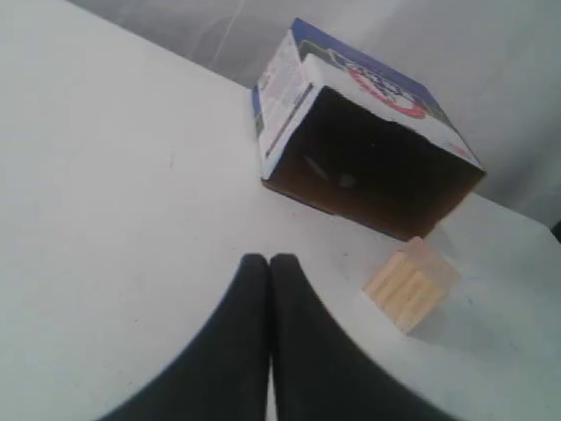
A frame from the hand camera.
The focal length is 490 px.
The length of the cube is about 3.3 inches.
